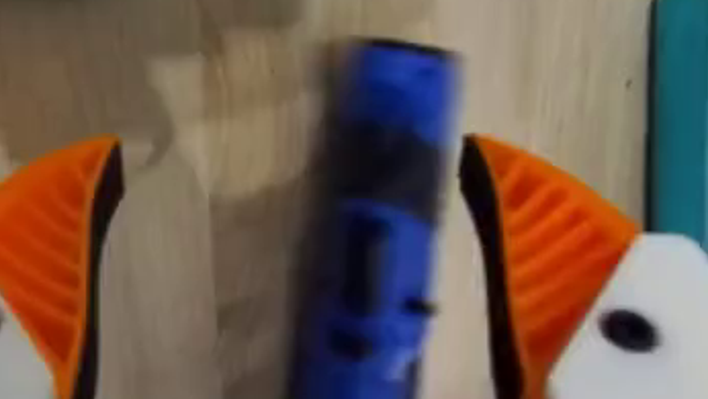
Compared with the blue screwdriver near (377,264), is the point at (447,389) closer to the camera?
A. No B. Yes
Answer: A.
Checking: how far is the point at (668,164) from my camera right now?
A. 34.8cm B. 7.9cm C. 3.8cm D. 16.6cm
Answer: A.
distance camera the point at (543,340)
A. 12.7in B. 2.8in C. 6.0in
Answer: C.
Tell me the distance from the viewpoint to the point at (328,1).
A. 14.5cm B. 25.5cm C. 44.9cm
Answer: B.
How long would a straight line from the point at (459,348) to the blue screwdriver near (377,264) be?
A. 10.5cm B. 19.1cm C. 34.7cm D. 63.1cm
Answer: A.
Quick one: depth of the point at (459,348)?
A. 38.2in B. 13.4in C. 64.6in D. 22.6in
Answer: B.
